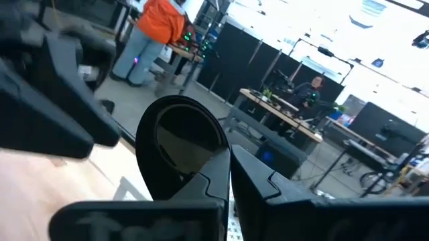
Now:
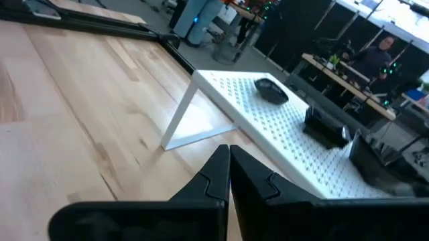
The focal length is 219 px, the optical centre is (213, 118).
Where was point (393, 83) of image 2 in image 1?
[317, 110]
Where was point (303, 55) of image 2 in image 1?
[241, 90]
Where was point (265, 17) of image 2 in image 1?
[204, 56]
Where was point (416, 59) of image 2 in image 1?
[329, 86]
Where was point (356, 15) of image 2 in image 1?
[280, 52]
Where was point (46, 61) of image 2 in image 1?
out of view
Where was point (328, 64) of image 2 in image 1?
[262, 97]
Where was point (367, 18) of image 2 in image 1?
[289, 55]
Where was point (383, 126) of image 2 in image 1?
[314, 148]
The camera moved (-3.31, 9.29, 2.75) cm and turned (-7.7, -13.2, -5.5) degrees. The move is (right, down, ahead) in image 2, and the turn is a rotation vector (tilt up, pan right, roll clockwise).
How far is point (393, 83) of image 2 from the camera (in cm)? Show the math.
Match in image 1: (317, 110)
Lens distortion: small
Corrected for the turn = (317, 110) rotated by (7.7, 13.2, 5.5) degrees = (392, 91)
Shift in y = 91 - 83 = 8 px, too small to triangulate
Depth ≈ 289.2 cm
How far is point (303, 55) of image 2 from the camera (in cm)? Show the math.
Match in image 1: (241, 90)
Lens distortion: small
Corrected for the turn = (241, 90) rotated by (7.7, 13.2, 5.5) degrees = (301, 62)
Shift in y = 62 - 55 = 7 px, too small to triangulate
Depth ≈ 286.8 cm
